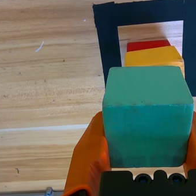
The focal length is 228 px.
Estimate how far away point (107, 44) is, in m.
0.22
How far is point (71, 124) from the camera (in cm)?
27.1
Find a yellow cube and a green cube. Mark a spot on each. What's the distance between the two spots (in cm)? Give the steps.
Yellow cube: at (154, 56), depth ~ 16.6 cm
Green cube: at (147, 115), depth ~ 10.1 cm
Offset across the image ~ 4.2 cm
Depth offset = 16.6 - 10.1 = 6.5 cm
Straight-line distance = sqrt(offset across the image**2 + depth offset**2) = sqrt(4.2**2 + 6.5**2) = 7.7 cm
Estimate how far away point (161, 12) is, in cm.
20.8
